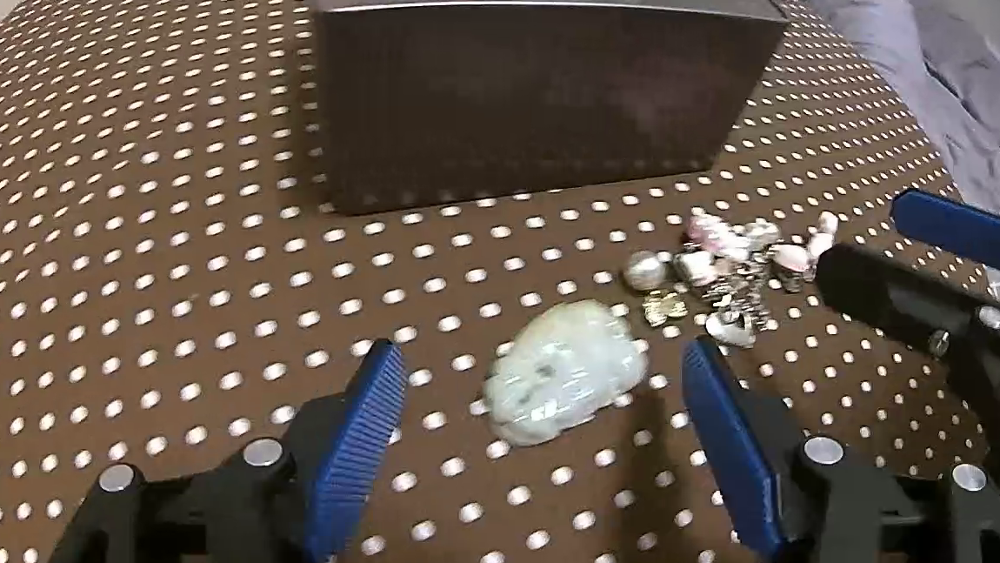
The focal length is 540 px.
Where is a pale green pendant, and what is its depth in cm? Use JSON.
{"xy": [563, 386], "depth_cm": 12.3}
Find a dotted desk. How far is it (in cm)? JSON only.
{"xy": [106, 284], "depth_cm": 11.4}
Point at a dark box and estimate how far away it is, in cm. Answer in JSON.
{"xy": [532, 48], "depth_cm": 12.6}
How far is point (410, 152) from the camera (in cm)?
14.0
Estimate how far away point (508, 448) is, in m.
0.12
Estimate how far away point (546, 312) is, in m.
0.14
